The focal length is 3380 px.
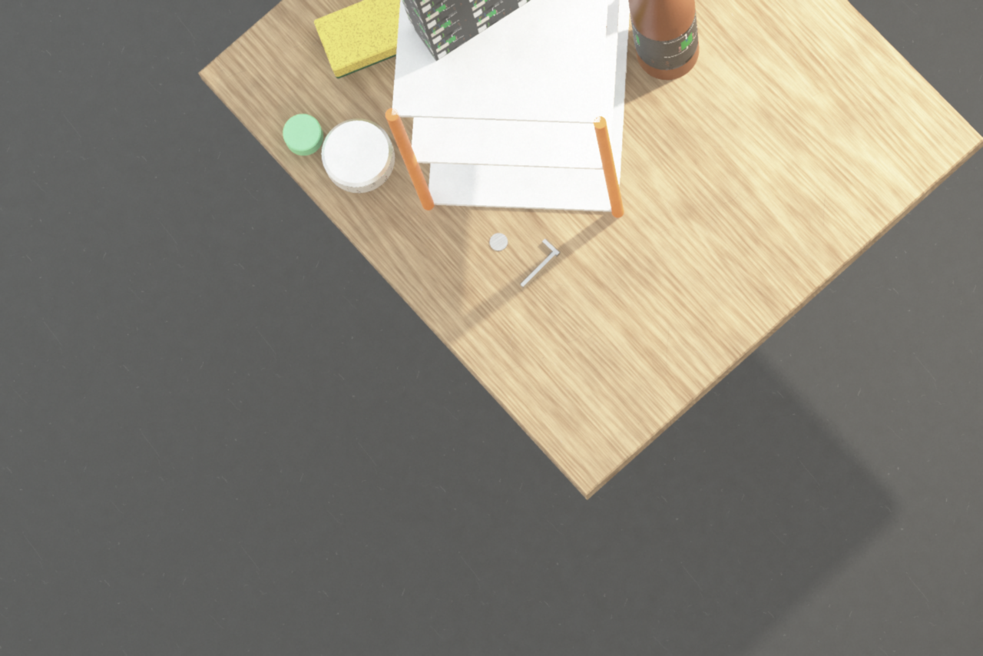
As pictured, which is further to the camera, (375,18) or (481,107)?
(375,18)

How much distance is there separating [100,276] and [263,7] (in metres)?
0.459

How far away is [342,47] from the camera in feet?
13.290

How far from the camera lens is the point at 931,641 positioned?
4596mm

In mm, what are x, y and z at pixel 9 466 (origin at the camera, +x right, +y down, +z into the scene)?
(-681, 196, 4769)

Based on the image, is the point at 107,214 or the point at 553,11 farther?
the point at 107,214

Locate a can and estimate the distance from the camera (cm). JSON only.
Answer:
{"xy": [358, 155], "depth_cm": 401.7}

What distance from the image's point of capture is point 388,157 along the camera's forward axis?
13.168ft

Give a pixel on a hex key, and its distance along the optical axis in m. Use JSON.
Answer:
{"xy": [542, 263], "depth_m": 3.995}

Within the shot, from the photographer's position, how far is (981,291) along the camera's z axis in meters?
4.702

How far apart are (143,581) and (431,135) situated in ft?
3.657

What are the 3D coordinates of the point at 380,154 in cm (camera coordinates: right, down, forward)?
(-13.2, -20.7, 401.5)

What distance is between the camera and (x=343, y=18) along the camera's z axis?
4.059 m

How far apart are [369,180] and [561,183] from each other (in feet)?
0.752

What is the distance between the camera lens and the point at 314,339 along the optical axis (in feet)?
15.655

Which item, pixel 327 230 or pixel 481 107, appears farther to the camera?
pixel 327 230

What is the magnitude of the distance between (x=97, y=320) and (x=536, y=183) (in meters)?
1.012

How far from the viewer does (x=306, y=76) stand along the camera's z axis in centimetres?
408.3

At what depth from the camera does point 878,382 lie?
15.371 ft
